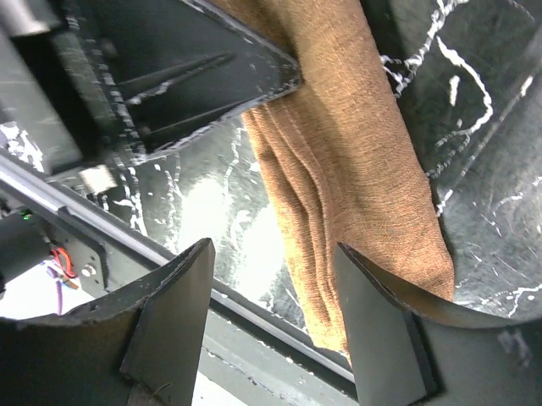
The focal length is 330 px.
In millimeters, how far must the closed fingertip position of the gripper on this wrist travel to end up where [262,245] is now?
88

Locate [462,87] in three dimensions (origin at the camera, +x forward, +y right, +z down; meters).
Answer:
(0.137, 0.078, -0.050)

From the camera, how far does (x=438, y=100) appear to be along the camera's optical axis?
0.470 ft

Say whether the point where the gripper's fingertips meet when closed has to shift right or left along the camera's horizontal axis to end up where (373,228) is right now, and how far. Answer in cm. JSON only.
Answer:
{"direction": "right", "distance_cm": 5.3}

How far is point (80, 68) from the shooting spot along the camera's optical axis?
0.320ft

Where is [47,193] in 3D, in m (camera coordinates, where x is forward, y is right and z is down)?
(0.360, -0.250, -0.015)

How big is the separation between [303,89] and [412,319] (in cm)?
11.9

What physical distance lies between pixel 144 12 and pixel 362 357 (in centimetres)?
13.0

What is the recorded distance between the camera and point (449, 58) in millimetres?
134

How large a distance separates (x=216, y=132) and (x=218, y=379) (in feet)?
0.934

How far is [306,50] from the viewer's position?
14.2 cm

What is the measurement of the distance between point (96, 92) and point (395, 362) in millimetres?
113

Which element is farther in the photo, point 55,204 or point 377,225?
point 55,204

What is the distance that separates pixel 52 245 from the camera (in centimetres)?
36.7

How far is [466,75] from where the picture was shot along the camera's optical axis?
13.4 cm

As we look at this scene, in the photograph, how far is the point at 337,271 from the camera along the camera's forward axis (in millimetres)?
140

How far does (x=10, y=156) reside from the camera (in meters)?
0.350

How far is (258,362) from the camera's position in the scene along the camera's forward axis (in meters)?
0.310

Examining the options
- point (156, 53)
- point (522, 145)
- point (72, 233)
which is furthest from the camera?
point (72, 233)

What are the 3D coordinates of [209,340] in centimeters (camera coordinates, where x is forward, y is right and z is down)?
(33.1, -6.5, 13.4)

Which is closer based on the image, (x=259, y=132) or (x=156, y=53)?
(x=156, y=53)

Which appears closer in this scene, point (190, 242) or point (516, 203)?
point (516, 203)

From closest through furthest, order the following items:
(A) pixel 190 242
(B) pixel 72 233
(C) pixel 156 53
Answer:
(C) pixel 156 53, (A) pixel 190 242, (B) pixel 72 233

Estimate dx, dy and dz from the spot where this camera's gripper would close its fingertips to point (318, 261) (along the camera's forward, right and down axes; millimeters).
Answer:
(32, 26, 11)

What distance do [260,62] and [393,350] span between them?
0.116m

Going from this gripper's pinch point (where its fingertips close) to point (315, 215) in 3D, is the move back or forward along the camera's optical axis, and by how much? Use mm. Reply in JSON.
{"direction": "forward", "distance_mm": 24}

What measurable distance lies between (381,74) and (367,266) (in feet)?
0.272
